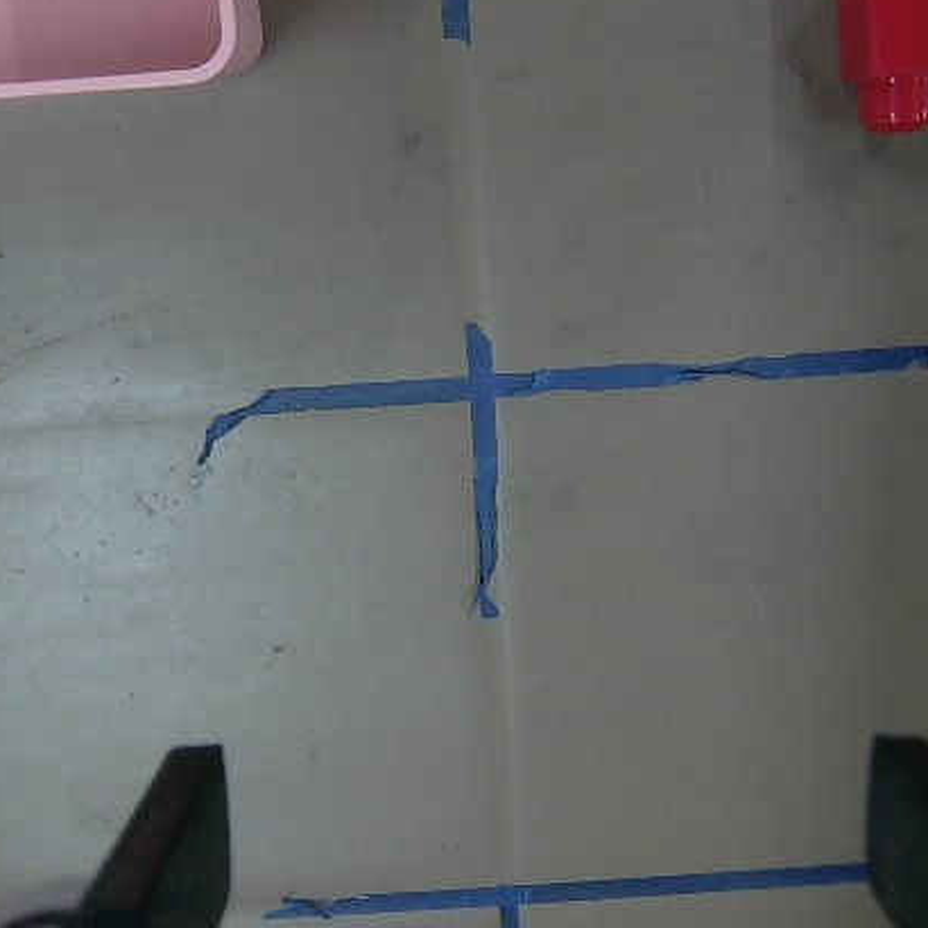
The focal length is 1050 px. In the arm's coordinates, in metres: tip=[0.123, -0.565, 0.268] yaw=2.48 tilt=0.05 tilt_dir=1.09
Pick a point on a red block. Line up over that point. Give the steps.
Red block: at (897, 26)
Going straight down, the gripper lands at: (488, 417)
Error right in the picture ≈ 0.144 m
Error up in the picture ≈ 0.144 m
Picture right, in the arm's axes = (cos(yaw), sin(yaw)) = (cos(2.48), sin(2.48)) = (-0.789, 0.614)
Picture up, in the arm's axes = (-sin(yaw), cos(yaw)) = (-0.614, -0.789)
Move = error right × picture right + error up × picture up = 0.144 × (-0.789, 0.614) + 0.144 × (-0.614, -0.789) = (-0.202, -0.025) m
Target = tip + move = (0.123, -0.565) + (-0.202, -0.025) = (-0.079, -0.590) m
Length of the move = √((-0.202)² + (-0.025)²) = 0.204 m
Lined up before the move (within 0.02 m)? 0.204 ≥ 0.02, so no
